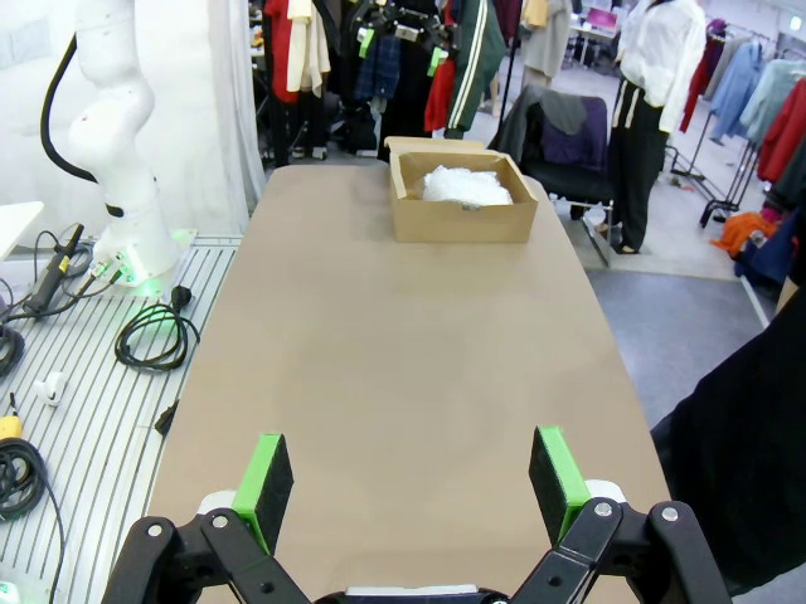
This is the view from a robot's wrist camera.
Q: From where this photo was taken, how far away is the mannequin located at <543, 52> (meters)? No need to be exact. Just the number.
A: 2.31
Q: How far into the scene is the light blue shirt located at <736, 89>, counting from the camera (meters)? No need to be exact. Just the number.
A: 2.31
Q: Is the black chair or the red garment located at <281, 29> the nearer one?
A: red garment
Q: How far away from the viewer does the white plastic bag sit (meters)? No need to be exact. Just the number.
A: 0.82
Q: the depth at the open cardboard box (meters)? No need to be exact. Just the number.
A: 0.75
